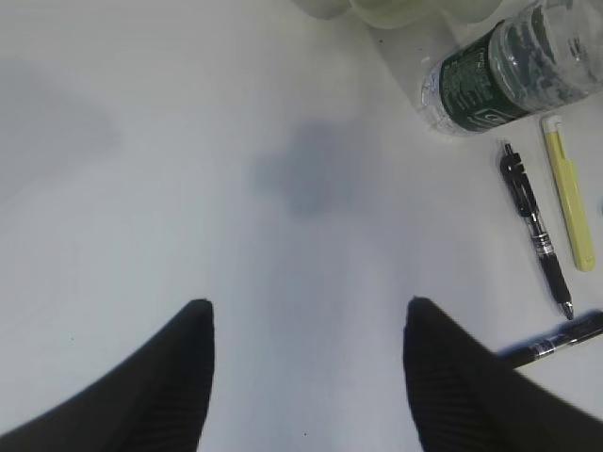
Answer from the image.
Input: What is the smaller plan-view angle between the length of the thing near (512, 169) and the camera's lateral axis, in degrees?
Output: 66
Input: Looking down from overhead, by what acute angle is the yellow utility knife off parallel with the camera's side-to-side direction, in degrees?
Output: 75
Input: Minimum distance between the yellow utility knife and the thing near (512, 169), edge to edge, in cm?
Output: 1.9
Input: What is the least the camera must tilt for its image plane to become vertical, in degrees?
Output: 74
